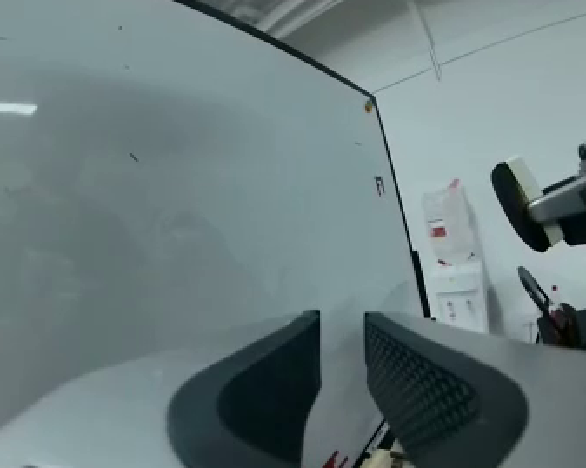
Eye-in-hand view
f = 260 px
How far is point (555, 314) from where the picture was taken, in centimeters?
Around 97.4 cm.

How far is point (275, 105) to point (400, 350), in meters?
Around 0.472 m.

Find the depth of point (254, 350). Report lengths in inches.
Around 3.2 in.

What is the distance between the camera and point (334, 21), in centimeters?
Around 180.5 cm.

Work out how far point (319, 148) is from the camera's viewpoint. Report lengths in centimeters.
Around 54.4 cm.

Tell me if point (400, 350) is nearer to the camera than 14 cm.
Yes.

